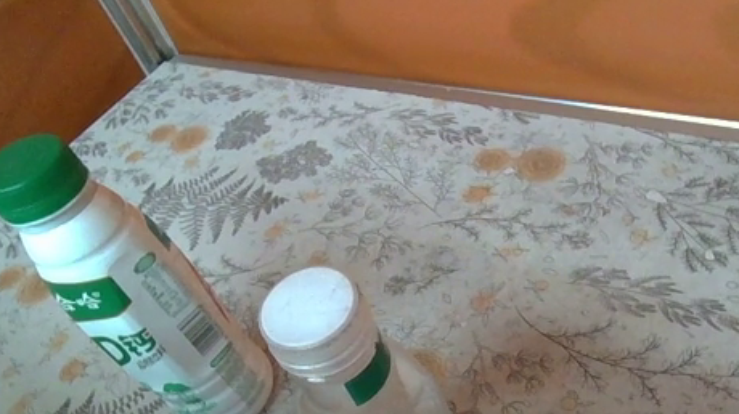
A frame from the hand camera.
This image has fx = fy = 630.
The z-distance from the camera to the white cap at (318, 328) is 8.8 inches.
A grasp on the white cap at (318, 328) requires a jaw opening of about 1.5 inches.
The white bottle at (119, 276) appears at a camera distance of 11.5 inches.
